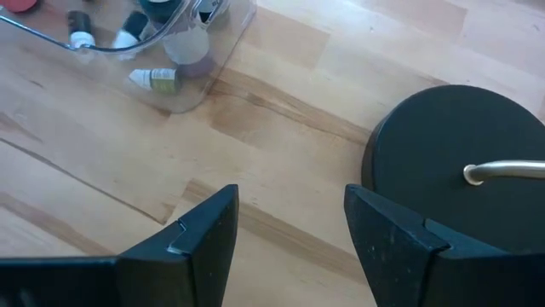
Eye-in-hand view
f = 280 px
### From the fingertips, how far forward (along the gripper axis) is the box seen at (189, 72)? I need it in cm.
15.0 cm

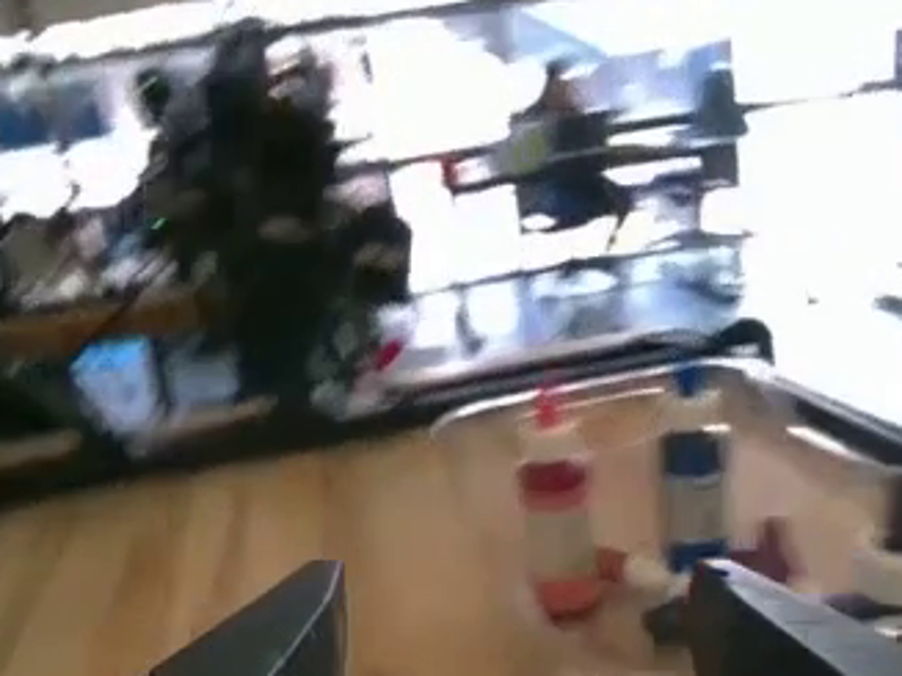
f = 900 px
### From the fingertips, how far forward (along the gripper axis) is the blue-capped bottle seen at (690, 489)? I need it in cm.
31.4 cm

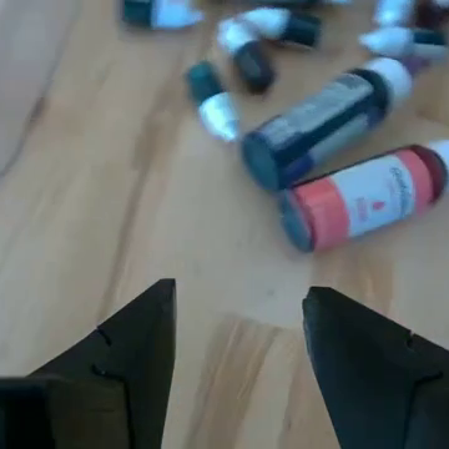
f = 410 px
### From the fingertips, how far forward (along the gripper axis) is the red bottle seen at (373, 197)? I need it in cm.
9.0 cm

